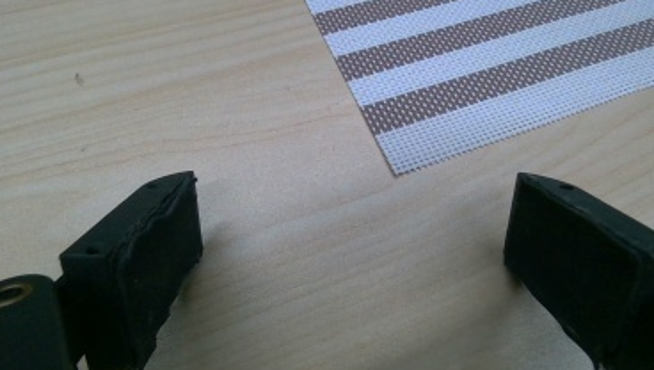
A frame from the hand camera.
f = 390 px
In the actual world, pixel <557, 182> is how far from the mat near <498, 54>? About 7.2 centimeters
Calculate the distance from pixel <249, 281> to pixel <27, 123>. About 8.9 centimeters
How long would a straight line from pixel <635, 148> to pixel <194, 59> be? About 14.4 centimeters
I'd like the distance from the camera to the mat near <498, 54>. About 13.4 centimeters
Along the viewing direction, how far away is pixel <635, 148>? About 11.8 centimeters
